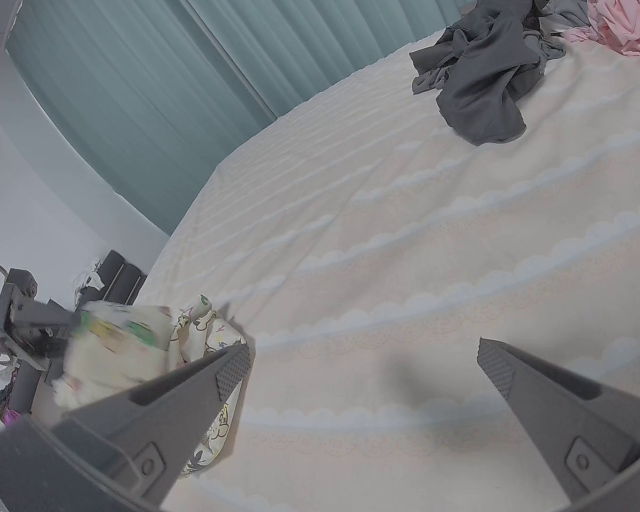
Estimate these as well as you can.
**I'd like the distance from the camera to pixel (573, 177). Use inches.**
5.1 inches

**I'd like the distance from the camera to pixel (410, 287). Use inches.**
7.3 inches

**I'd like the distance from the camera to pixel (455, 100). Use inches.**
8.2 inches

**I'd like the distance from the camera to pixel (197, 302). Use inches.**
12.1 inches

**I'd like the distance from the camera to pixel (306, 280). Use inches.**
10.5 inches

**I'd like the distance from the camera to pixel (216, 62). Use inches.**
45.8 inches

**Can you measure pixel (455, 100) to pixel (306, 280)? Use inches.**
10.3 inches

